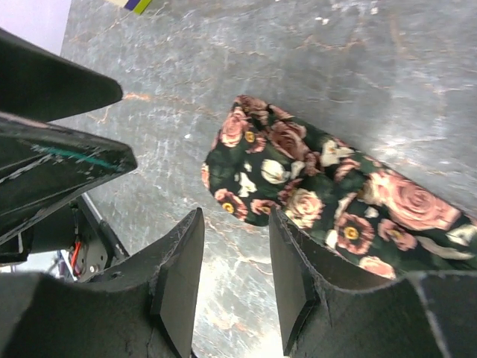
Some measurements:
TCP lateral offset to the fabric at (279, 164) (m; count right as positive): 0.023
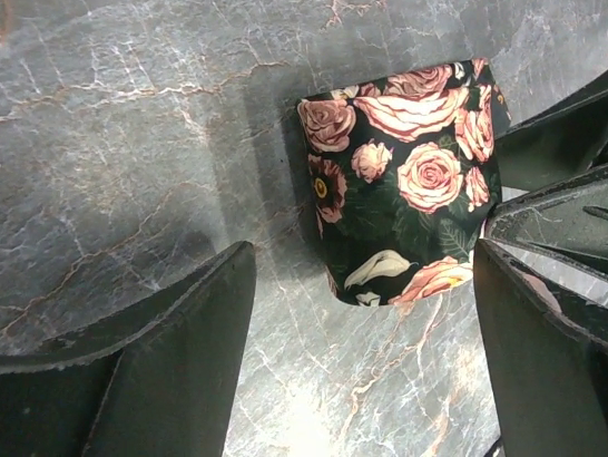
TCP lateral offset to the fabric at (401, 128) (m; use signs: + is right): 0.012
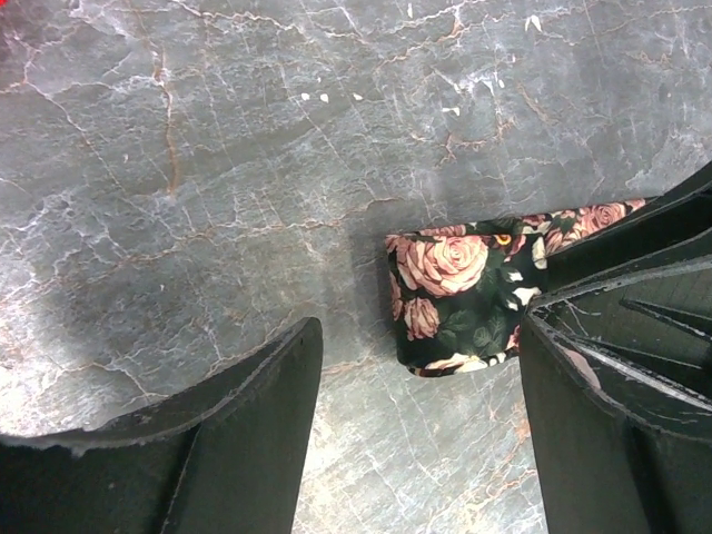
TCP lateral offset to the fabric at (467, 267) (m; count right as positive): 0.017
